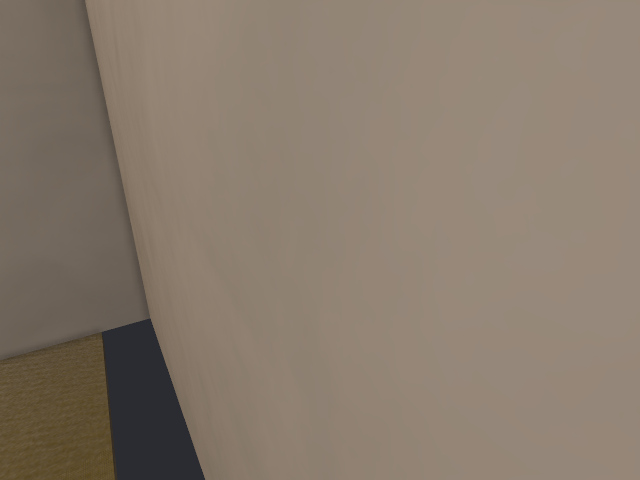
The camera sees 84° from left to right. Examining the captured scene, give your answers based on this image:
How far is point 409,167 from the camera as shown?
11.7cm

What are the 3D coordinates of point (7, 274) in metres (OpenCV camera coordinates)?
(-1.182, 0.131, 1.354)

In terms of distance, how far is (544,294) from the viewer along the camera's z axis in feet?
0.29

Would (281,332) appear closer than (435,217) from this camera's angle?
No

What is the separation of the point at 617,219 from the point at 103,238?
1717 mm

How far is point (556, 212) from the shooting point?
0.268ft

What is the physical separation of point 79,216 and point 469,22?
1.67 meters

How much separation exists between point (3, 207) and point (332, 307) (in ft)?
5.29

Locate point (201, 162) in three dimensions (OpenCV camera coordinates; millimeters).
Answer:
(-113, -74, 340)

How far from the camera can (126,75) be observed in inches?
27.11

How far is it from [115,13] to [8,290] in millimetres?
1248

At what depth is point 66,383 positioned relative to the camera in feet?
4.21

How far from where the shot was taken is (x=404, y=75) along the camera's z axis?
112 millimetres

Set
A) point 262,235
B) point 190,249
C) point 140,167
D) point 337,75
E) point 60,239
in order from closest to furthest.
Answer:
point 337,75, point 262,235, point 190,249, point 140,167, point 60,239

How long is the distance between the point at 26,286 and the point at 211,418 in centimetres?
124.1

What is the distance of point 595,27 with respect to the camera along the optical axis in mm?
69

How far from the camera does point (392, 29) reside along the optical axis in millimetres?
112

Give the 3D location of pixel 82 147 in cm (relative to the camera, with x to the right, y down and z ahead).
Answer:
(-91.0, -35.4, 137.1)

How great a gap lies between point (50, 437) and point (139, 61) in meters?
1.14

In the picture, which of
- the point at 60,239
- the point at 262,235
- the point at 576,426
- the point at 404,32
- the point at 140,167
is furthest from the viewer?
the point at 60,239

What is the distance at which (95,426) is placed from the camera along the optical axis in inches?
43.33

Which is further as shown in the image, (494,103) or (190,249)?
(190,249)

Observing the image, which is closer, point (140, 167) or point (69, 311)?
point (140, 167)
